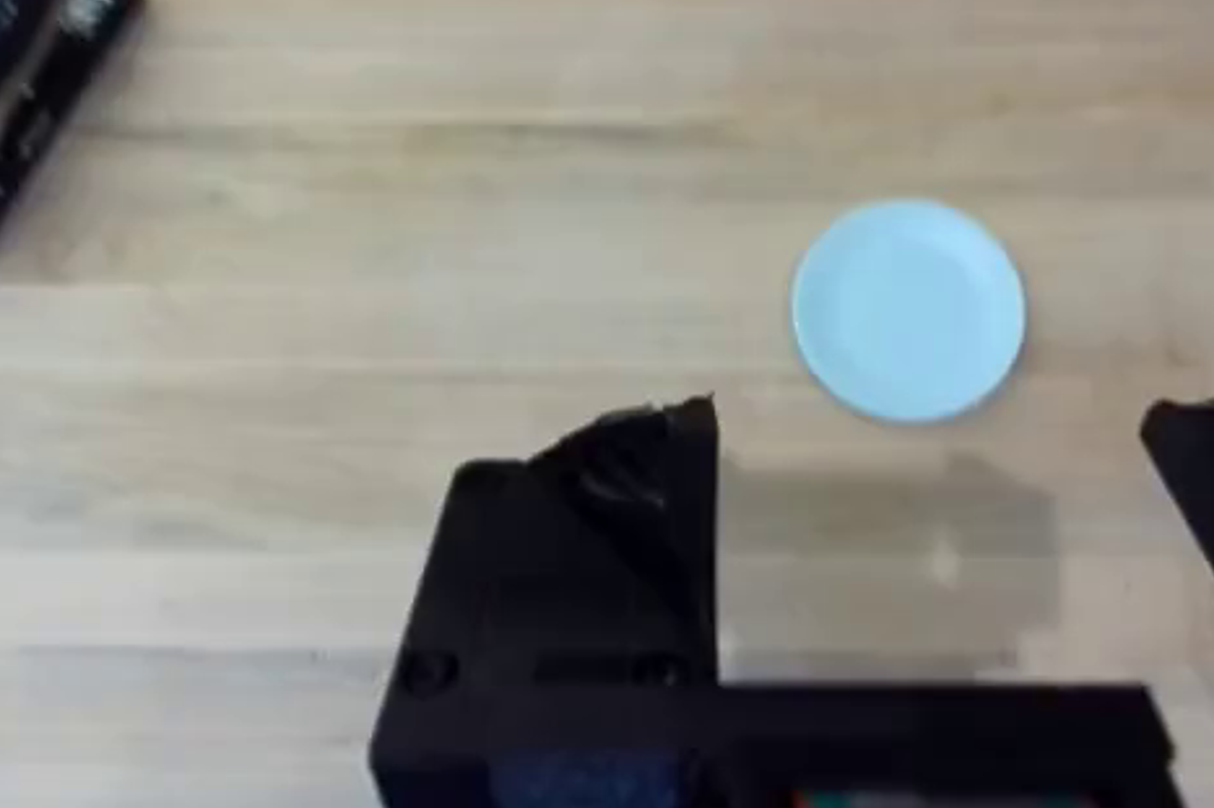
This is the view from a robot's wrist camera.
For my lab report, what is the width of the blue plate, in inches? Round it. About 4 inches.
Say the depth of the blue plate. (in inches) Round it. About 19 inches.
